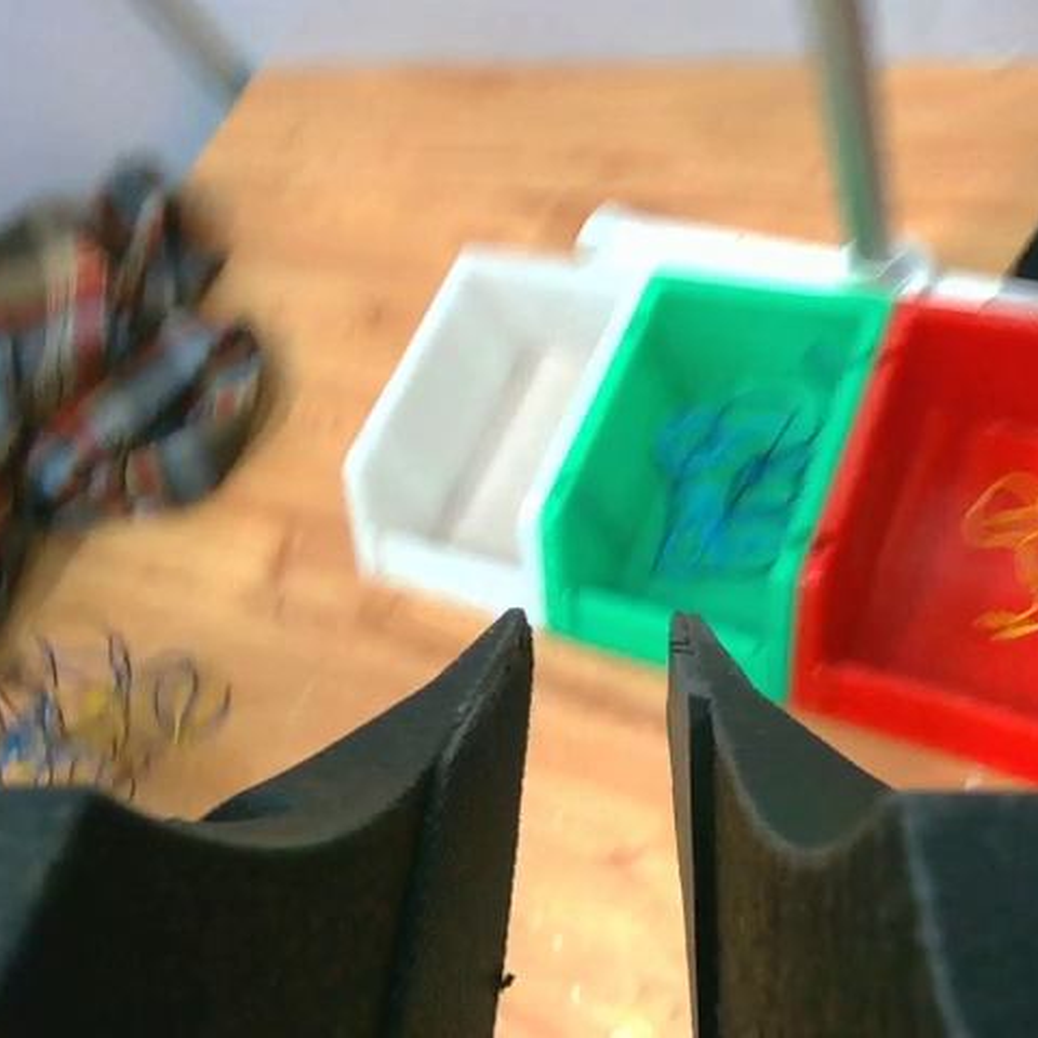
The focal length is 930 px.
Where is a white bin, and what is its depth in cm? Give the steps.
Pixel: (461, 444)
Opposite edges: (430, 590), (528, 254)
Size in the image = √((528 - 430)² + (590 - 254)²) = 350 px
Actual size ≈ 18.5 cm
Depth = focal length × actual size / size in the image = 930 × 18.5 / 350 = 49.2 cm
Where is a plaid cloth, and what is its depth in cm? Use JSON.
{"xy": [46, 401], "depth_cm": 57.5}
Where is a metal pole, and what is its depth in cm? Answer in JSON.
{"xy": [842, 55], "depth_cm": 35.3}
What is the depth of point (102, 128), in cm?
76.9
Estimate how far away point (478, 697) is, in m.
0.104
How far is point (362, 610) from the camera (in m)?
0.524
